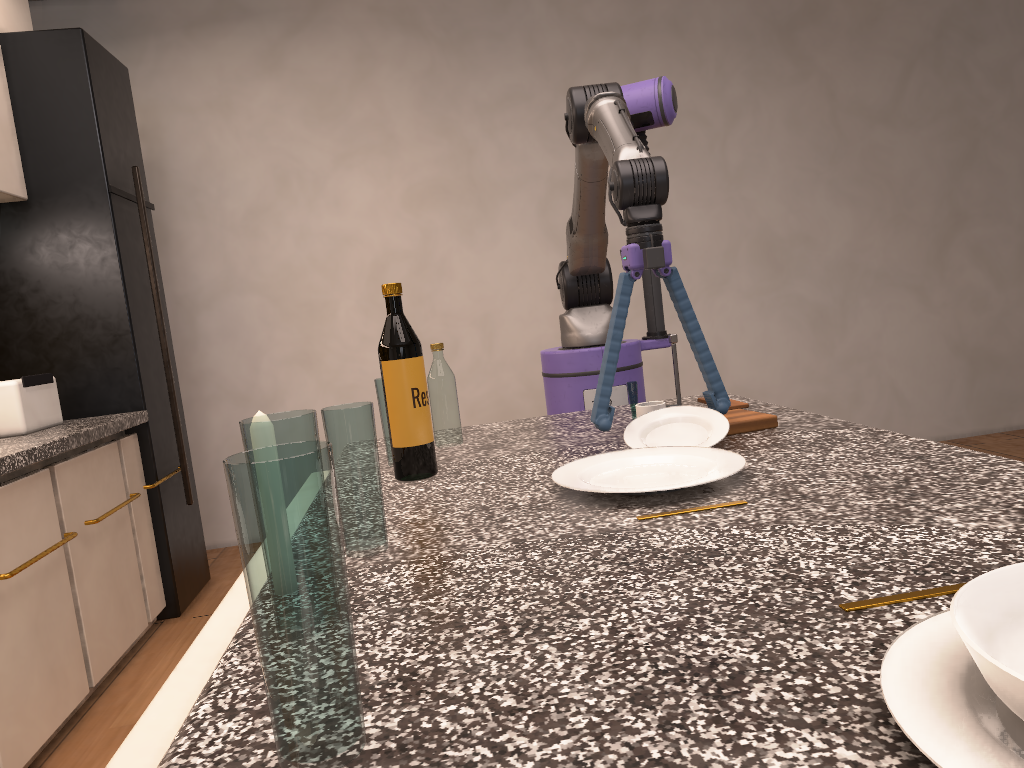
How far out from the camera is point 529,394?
4497 mm

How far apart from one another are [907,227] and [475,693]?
5.023 metres

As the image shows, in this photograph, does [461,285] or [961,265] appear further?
[961,265]

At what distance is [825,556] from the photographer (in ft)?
2.369

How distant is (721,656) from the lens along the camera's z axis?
55.2 cm

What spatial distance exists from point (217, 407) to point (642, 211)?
11.768ft

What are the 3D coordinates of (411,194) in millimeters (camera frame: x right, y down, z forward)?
(-581, -1095, 4313)

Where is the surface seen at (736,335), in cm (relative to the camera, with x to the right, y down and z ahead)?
(139.3, -30.1, 462.9)

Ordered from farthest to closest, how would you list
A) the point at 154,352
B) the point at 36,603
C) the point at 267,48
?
1. the point at 267,48
2. the point at 154,352
3. the point at 36,603

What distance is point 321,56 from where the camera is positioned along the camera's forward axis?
13.744 feet

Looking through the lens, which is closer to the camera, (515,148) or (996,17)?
(515,148)

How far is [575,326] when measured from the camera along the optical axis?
2069mm

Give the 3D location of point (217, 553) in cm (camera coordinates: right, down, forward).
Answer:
(-167.3, 96.3, 423.8)

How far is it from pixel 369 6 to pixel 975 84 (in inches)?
147.76

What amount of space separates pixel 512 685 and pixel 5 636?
7.052ft

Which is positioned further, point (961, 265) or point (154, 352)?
point (961, 265)

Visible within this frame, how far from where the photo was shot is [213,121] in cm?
414.7

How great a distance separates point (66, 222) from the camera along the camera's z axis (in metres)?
3.097

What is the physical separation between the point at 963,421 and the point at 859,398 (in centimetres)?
75.1

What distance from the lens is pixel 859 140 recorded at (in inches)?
182.02

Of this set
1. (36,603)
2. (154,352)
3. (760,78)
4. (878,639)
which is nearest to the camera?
(878,639)

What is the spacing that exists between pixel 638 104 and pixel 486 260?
7.900 ft

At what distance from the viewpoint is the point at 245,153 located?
4.182m
